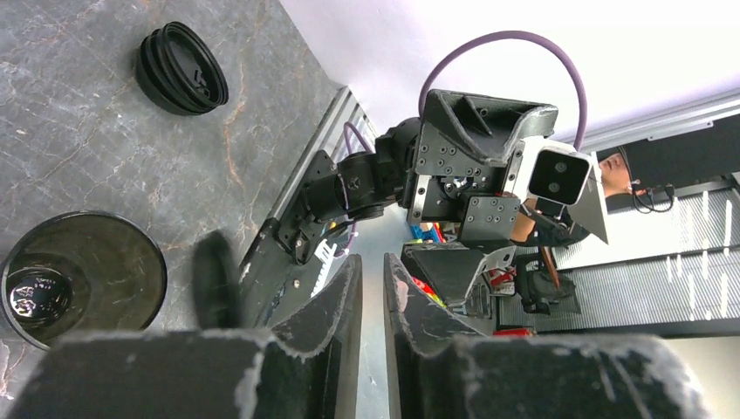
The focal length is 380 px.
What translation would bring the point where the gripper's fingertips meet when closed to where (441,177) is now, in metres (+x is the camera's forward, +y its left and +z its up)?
(0.153, -0.054, 0.045)

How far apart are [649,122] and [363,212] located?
24.60 inches

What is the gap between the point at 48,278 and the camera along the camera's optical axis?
283 millimetres

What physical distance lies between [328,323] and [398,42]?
2.293 feet

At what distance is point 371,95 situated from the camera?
2.561 ft

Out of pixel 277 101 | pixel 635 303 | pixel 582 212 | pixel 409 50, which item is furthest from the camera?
pixel 635 303

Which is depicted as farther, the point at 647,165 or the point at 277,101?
the point at 647,165

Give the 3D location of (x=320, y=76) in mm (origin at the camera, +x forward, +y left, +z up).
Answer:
(700, 103, 249)

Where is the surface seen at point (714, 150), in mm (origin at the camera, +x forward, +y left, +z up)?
(793, -719, 128)

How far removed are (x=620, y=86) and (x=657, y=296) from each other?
10.520ft

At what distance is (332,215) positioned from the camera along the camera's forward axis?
55.1 centimetres

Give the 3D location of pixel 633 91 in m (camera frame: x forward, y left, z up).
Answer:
(0.694, -0.479, 0.222)

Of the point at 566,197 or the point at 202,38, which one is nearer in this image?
the point at 566,197

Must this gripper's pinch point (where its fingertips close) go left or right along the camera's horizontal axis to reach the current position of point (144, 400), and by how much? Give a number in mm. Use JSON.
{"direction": "left", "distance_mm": 17}

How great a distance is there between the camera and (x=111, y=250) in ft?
0.908

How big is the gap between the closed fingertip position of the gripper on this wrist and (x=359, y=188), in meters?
0.336

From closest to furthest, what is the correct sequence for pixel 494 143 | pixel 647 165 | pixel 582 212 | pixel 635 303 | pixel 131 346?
pixel 131 346, pixel 494 143, pixel 647 165, pixel 582 212, pixel 635 303

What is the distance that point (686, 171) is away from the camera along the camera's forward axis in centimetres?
83.5

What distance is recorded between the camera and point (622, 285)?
3184 millimetres

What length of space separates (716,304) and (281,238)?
3.824 meters

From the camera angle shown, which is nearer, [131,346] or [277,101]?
[131,346]

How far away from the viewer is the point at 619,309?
3.201 meters

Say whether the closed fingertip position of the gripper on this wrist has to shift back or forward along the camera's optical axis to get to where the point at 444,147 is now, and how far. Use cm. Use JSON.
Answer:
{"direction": "forward", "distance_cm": 12.7}

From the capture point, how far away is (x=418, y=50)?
0.695m

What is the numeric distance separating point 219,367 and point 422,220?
0.952ft

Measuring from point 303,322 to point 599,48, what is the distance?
0.757 meters

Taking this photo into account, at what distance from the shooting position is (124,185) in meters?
0.350
